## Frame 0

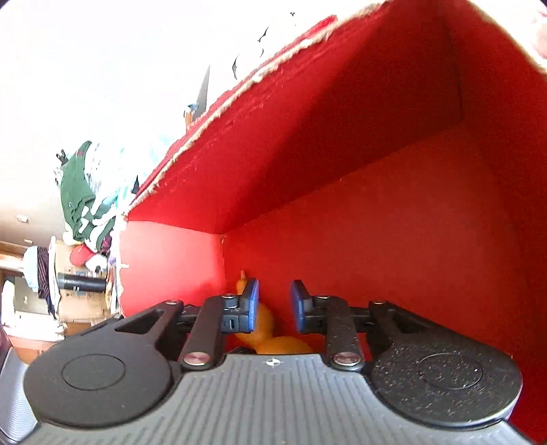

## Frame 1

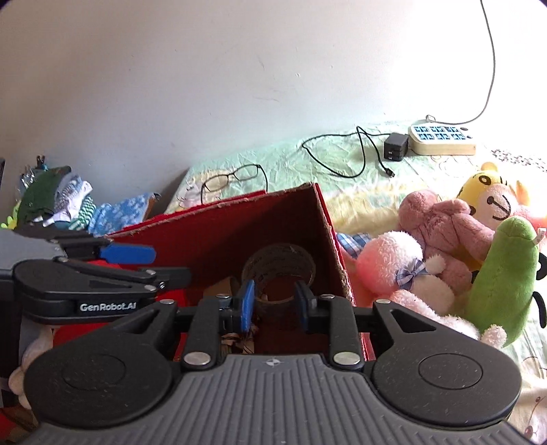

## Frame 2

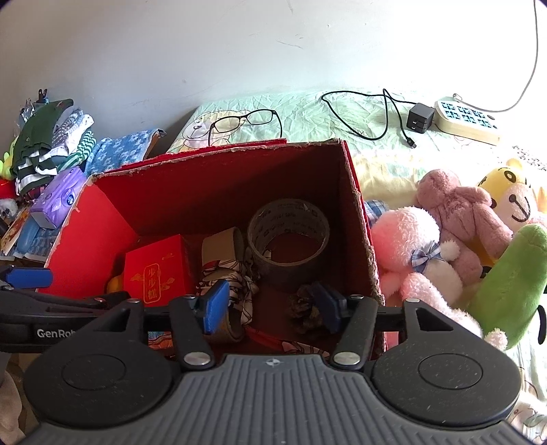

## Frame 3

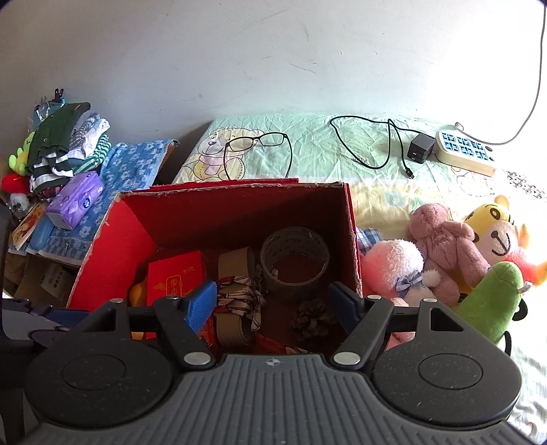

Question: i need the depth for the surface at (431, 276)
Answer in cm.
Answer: 28

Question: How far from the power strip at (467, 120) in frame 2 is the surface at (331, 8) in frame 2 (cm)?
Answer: 38

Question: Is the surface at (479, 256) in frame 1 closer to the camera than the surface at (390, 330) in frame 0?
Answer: Nope

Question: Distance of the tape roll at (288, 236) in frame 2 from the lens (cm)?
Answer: 31

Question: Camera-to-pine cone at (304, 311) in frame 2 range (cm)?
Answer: 22

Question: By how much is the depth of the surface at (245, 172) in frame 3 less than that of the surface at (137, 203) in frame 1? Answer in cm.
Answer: 14

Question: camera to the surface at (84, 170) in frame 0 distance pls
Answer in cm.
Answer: 54

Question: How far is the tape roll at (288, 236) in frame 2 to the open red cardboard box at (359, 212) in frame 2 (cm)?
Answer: 15

